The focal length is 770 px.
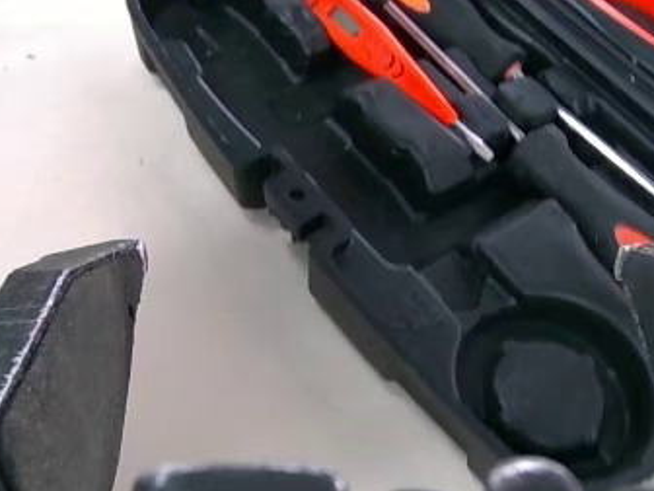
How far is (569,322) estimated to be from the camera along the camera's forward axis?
22.3 cm

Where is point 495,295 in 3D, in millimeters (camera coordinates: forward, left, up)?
(226, -49, -15)

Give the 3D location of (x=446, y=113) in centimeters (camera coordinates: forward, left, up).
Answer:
(25.7, -4.0, 4.4)

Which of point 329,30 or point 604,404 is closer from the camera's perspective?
point 604,404

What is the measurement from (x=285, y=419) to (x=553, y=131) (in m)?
0.127

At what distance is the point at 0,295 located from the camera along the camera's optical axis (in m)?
0.074

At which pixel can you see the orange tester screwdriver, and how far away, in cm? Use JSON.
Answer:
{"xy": [347, 32], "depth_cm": 27.5}

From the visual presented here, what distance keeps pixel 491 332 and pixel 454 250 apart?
30 mm

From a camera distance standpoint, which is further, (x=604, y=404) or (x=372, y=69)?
(x=372, y=69)

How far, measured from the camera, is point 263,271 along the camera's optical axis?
237 mm

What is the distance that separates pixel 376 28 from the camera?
27.0 centimetres

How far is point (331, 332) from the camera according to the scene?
0.745 ft

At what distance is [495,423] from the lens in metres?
0.205

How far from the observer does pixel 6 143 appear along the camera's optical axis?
25.7 centimetres

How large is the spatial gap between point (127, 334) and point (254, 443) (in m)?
0.117

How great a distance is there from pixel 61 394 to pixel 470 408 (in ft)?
0.501

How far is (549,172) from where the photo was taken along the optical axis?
0.800 feet
